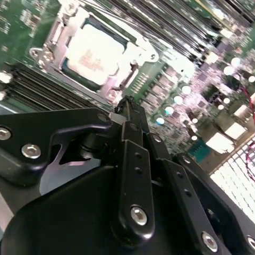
Looking through the camera, point 164,107 is about 22.2 centimeters away.
Relative to the camera, the cpu @ 93,55 sits at a depth of 18.7 centimeters.
Comparing point 41,43 and point 183,115, the more distant object is point 183,115.
From the viewpoint of this photo, point 238,142 is 21.5 centimeters away.
The picture puts point 74,68 at a depth of 19.3 centimeters.
